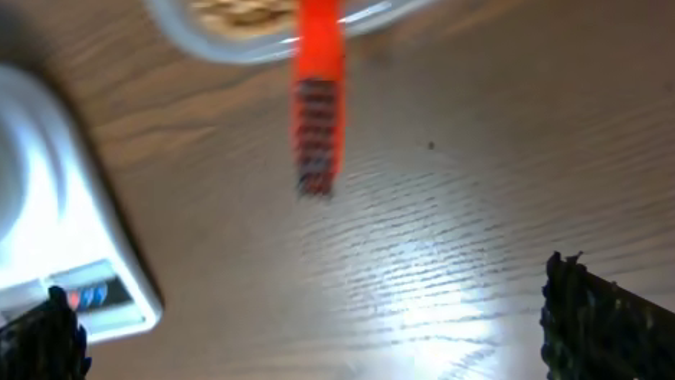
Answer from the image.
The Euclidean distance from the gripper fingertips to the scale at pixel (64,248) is 292 millimetres.
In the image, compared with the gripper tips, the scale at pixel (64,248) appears higher.
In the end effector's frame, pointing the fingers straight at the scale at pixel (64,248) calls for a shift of 167 millimetres to the left and 129 millimetres down.
